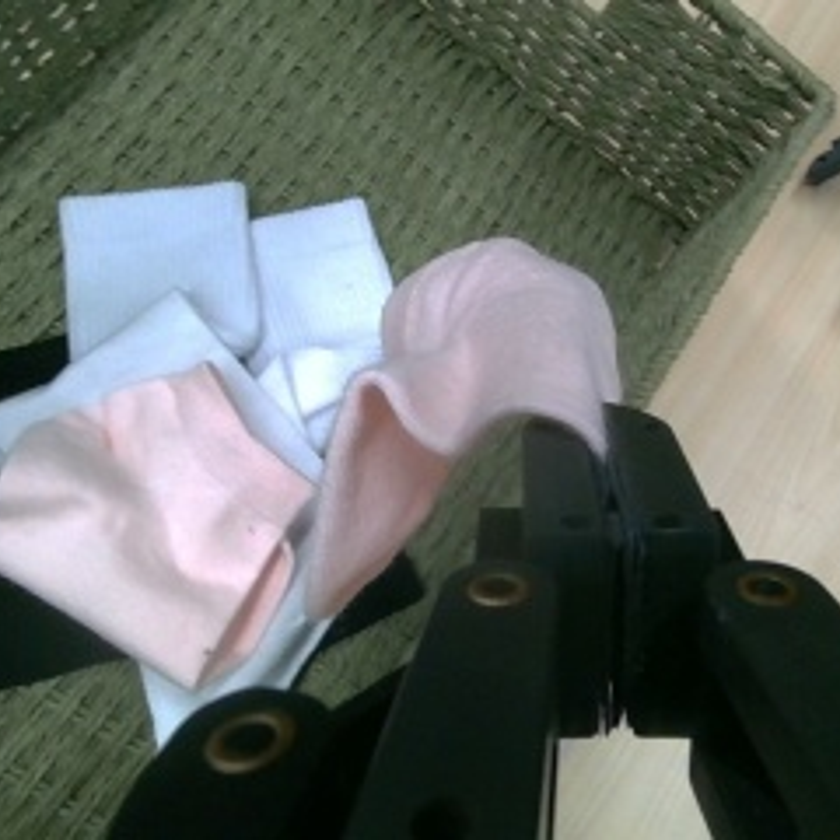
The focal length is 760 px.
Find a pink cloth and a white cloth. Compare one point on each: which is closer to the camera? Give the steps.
Pink cloth: pixel (148, 505), depth ~ 23.8 cm
White cloth: pixel (155, 239), depth ~ 29.5 cm
Compare the depths: 23.8 < 29.5
Answer: pink cloth
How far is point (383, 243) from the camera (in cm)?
33.0
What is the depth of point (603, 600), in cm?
8.2
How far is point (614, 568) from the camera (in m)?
0.083
